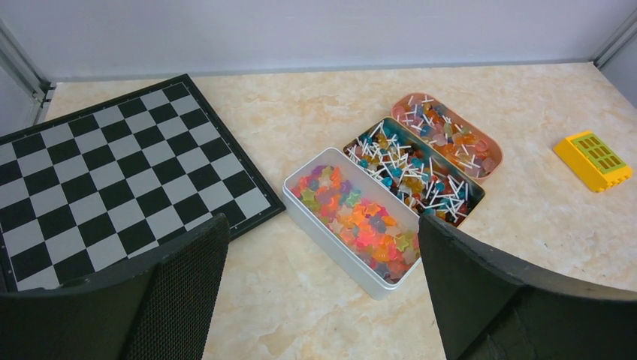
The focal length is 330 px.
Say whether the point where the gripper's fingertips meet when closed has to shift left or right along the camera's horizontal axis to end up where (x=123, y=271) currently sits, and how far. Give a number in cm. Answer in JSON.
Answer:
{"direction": "left", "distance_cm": 5.1}

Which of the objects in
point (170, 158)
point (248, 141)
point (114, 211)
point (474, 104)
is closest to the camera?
point (114, 211)

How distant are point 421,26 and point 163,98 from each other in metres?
0.491

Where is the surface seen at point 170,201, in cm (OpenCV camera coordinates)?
(-20.3, 2.8, 42.8)

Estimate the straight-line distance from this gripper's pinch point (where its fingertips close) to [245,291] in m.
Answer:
0.291

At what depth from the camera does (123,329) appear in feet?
0.226

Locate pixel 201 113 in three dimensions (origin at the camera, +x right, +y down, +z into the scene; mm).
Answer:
(-195, -106, 517)

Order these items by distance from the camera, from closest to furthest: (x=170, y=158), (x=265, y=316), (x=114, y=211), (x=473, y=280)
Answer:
(x=473, y=280), (x=265, y=316), (x=114, y=211), (x=170, y=158)

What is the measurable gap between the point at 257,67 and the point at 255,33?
0.070 metres

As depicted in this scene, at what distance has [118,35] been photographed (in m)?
0.533

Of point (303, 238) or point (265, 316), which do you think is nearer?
point (265, 316)

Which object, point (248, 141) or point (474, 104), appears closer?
point (248, 141)

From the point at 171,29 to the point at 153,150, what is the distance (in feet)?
0.728

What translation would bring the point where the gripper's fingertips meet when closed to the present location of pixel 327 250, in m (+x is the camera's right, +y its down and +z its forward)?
(0.004, 0.072, 0.273)

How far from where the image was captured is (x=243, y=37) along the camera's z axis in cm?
57.7

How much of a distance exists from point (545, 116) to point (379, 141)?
369mm

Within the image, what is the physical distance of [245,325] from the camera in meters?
0.376

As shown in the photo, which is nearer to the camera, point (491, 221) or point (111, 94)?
point (491, 221)

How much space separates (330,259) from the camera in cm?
43.0

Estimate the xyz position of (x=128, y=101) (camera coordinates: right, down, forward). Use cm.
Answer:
(-31.2, -12.6, 51.5)

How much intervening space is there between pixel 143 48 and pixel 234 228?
378mm

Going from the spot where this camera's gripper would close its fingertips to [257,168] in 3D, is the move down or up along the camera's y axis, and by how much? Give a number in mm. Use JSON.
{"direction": "up", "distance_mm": 37}

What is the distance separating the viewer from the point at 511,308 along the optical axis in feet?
0.250

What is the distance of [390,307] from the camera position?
0.404 m

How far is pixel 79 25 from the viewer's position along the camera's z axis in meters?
0.511

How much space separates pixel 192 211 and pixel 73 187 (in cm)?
16.2

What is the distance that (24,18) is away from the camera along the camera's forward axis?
48.9 cm
